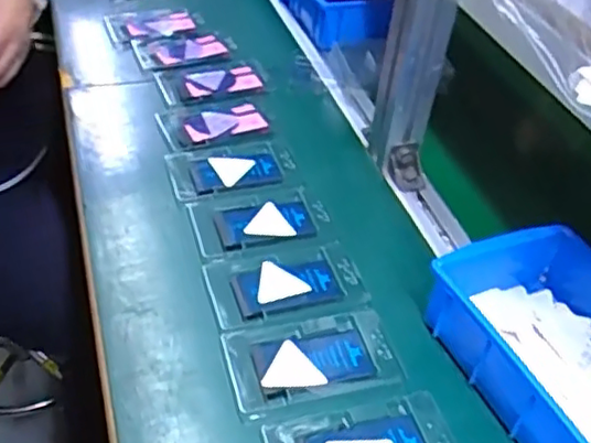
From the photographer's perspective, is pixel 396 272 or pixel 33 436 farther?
pixel 33 436

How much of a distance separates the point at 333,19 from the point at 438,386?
47.6 cm

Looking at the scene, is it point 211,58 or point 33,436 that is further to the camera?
point 33,436

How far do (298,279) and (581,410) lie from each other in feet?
0.748

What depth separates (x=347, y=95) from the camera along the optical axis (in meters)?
0.775

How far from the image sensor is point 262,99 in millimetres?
764

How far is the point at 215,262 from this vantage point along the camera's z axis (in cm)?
58.7

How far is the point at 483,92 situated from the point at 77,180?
89.0 cm

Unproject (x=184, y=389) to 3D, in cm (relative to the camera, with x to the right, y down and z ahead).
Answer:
(-8.1, 12.2, 50.3)

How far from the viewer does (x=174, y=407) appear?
1.616ft

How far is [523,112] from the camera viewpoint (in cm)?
137.2

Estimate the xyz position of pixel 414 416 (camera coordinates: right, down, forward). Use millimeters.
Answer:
(83, 136, 494)

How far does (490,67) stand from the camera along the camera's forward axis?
1.286 meters

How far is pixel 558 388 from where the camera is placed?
1.595 ft

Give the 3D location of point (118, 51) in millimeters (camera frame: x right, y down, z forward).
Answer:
(-210, -202, 818)

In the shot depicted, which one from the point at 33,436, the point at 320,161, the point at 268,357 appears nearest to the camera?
the point at 268,357

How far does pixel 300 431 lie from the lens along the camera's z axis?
18.87 inches

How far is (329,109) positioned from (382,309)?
28.4 cm

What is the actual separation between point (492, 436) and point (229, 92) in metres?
0.452

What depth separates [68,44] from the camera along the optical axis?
84.1 cm

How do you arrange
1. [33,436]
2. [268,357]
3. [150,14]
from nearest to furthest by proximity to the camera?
1. [268,357]
2. [150,14]
3. [33,436]

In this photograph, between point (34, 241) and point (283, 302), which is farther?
point (34, 241)

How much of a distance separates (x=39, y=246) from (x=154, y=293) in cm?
39.1
